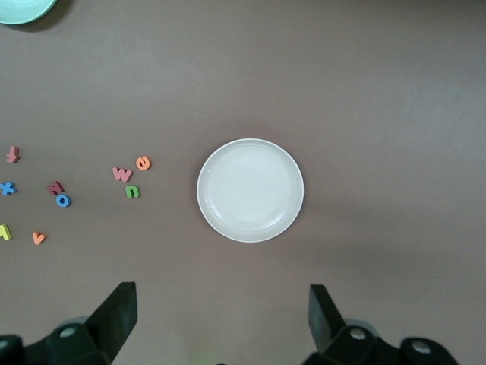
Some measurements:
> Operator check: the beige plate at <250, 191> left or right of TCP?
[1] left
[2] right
[2]
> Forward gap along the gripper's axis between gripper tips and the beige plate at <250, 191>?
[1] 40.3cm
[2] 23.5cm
[1]
